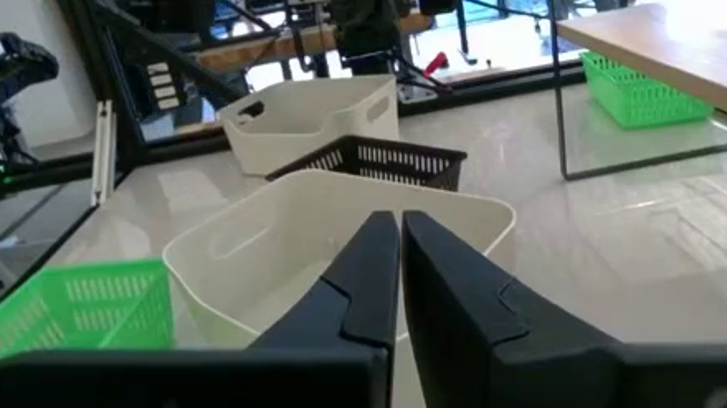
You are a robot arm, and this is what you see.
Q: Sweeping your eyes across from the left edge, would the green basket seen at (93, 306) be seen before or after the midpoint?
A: before
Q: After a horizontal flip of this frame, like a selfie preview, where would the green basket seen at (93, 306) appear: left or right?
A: right
